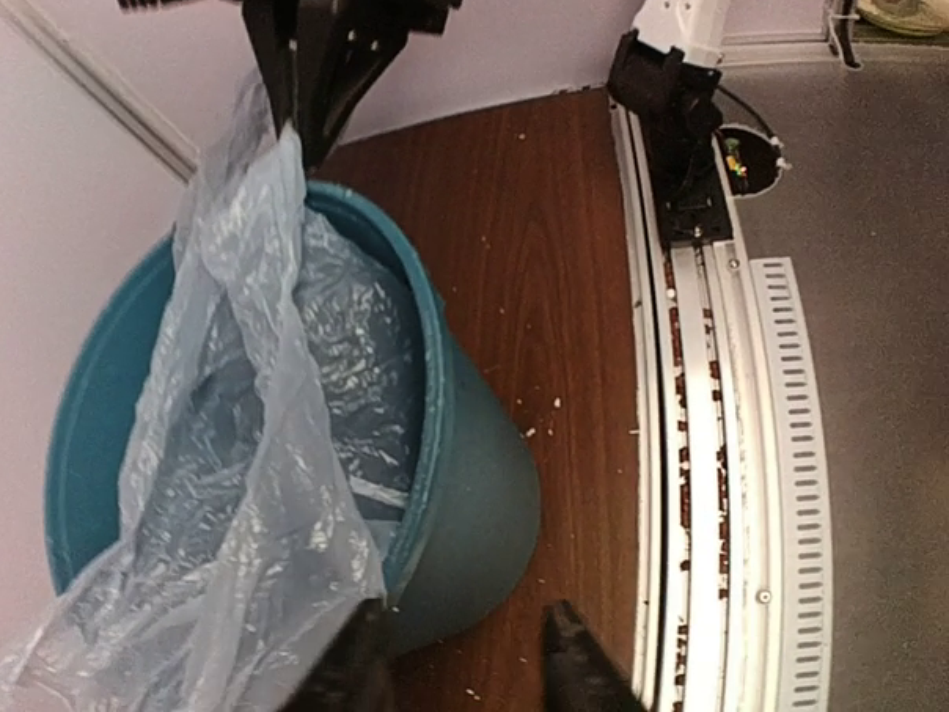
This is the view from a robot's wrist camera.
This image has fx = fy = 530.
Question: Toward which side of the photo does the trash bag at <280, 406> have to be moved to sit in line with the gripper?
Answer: Right

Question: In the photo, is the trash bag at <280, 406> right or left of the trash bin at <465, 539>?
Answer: Left

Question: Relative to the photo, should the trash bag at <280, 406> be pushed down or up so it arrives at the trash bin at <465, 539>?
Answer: Down

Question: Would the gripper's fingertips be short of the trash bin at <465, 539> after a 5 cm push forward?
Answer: Yes

